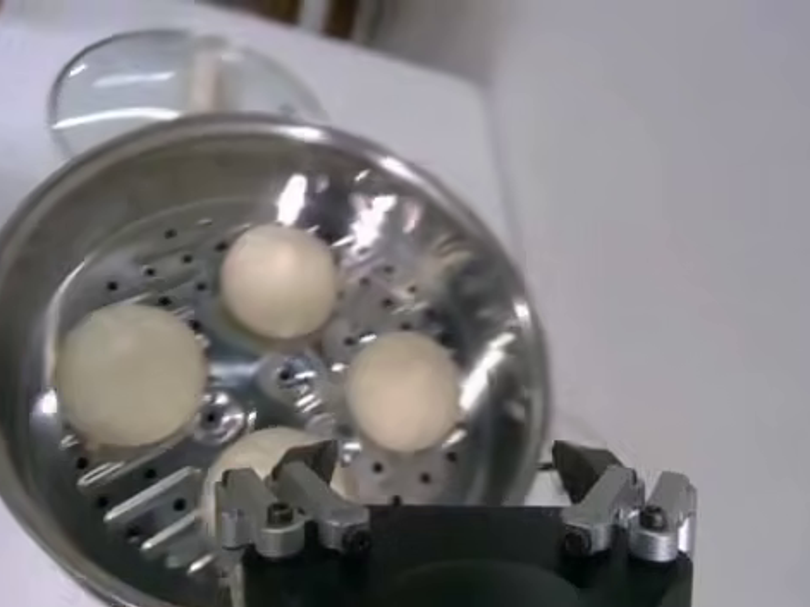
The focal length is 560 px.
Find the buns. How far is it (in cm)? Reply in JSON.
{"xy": [277, 277], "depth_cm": 34.7}
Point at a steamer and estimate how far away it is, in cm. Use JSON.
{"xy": [4, 293], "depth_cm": 26.8}
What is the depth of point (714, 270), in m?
0.43
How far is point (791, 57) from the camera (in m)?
0.40
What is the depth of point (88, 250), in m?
0.34
